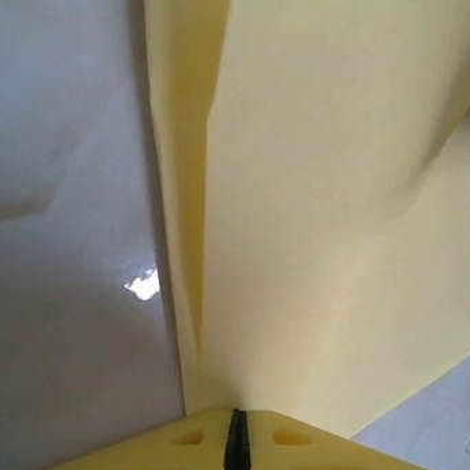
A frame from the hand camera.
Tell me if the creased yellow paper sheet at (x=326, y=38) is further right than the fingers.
yes
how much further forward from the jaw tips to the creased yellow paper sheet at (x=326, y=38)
0.013 meters forward.
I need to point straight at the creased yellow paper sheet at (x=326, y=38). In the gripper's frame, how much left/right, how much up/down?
0.013 meters right and 0.063 meters up.
